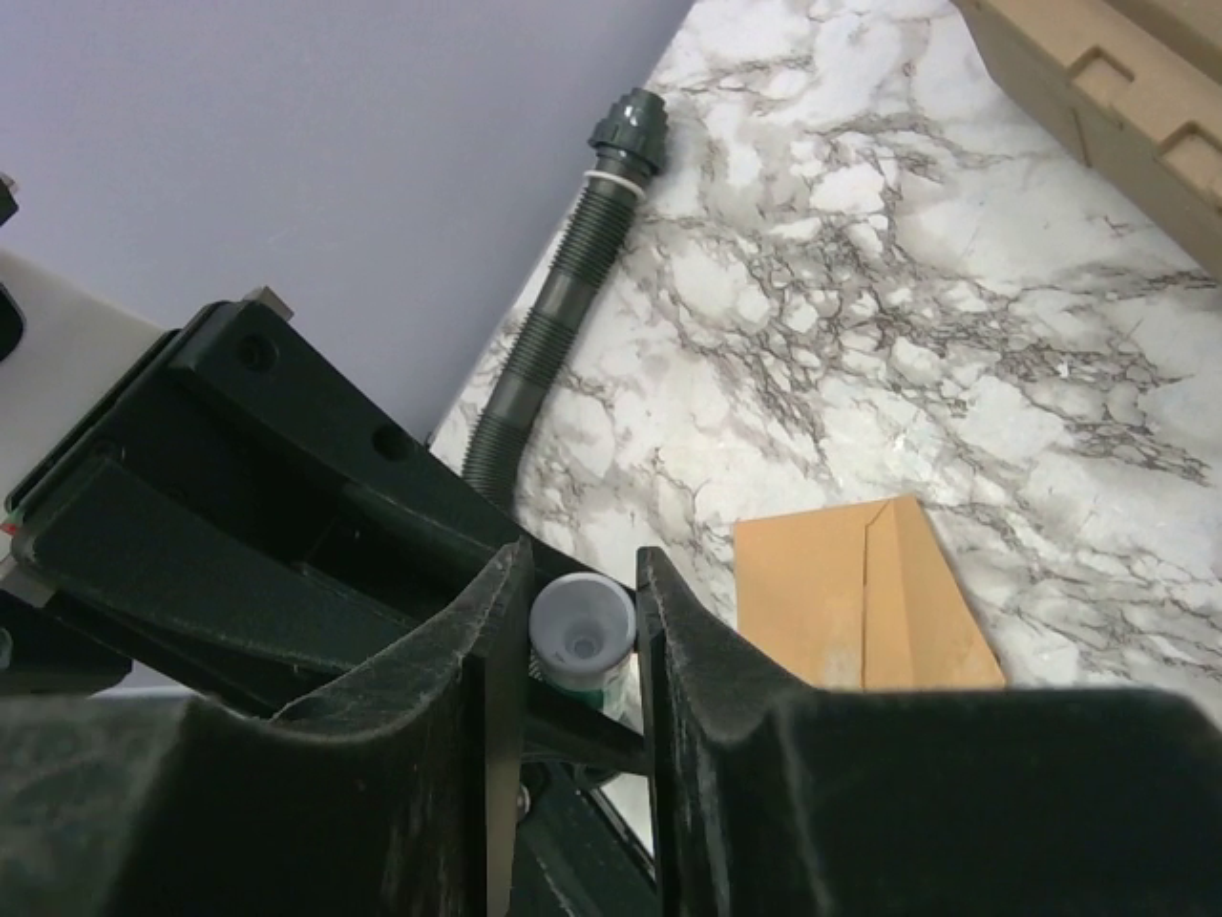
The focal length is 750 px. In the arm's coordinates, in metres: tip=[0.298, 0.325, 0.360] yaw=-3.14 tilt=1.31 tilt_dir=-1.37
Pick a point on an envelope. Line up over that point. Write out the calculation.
Envelope: at (850, 597)
Where the gripper would land: (587, 562)
Gap right in the picture ≈ -0.068 m (measured in the arm's xy plane; from this camera angle, the point appears right of the landing spot)
Gap up in the picture ≈ 0.055 m (measured in the arm's xy plane; from this camera angle, the point appears below the landing spot)
Picture right, in the arm's axes = (cos(yaw), sin(yaw)) = (cos(-3.14), sin(-3.14)) = (-1.000, -0.002)
Picture up, in the arm's axes = (-sin(yaw), cos(yaw)) = (0.002, -1.000)
Move = gap right × picture right + gap up × picture up = -0.068 × (-1.000, -0.002) + 0.055 × (0.002, -1.000) = (0.068, -0.055) m
New position = tip + move = (0.298, 0.325) + (0.068, -0.055) = (0.366, 0.270) m
Distance to move = √(0.068² + (-0.055)²) = 0.087 m
Lined up to begin with (within 0.02 m)? 0.087 ≥ 0.02, so no
